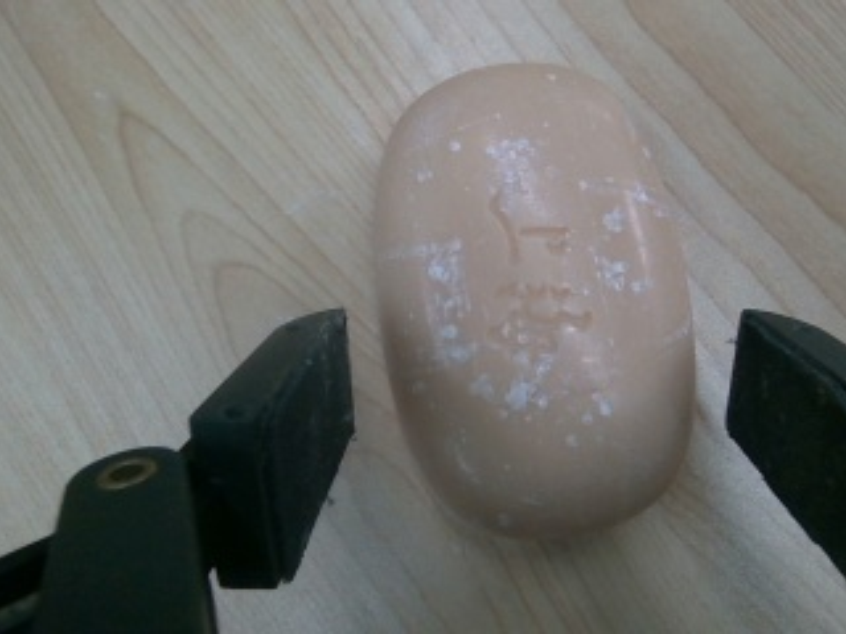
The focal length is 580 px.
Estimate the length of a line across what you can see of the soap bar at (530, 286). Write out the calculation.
Real size ≈ 8.7 cm
Opposite edges: (494, 66), (571, 530)
Size in pixels = √((571 − 494)² + (530 − 66)²) = 470 px
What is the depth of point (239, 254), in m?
0.130
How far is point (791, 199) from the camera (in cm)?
12.6
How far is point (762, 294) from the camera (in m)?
0.123
